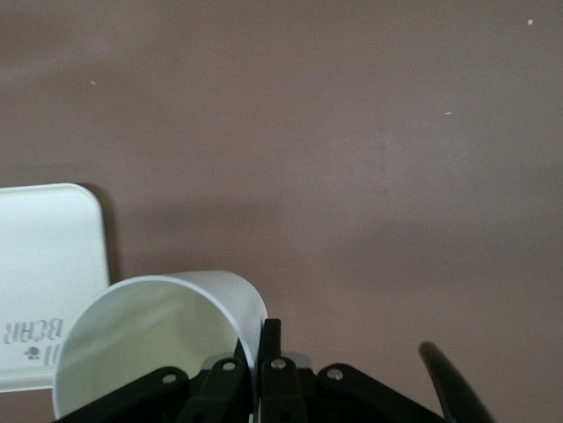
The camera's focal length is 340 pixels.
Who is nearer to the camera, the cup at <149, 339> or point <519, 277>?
cup at <149, 339>
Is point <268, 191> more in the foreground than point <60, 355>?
no
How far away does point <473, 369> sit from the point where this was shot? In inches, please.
15.0
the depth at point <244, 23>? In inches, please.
14.0
